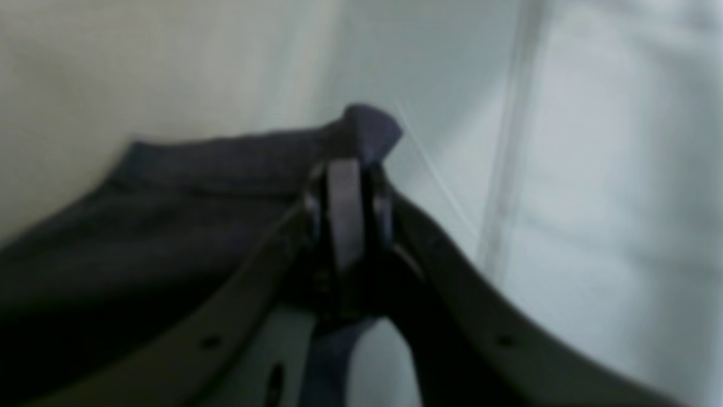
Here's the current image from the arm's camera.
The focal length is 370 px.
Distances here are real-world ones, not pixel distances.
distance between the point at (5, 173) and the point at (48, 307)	81 mm
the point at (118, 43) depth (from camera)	207 mm
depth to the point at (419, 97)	223 mm
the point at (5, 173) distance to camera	187 mm
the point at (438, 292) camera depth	68 mm
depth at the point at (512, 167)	223 mm
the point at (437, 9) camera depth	234 mm
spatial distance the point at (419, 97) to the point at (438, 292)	176 mm
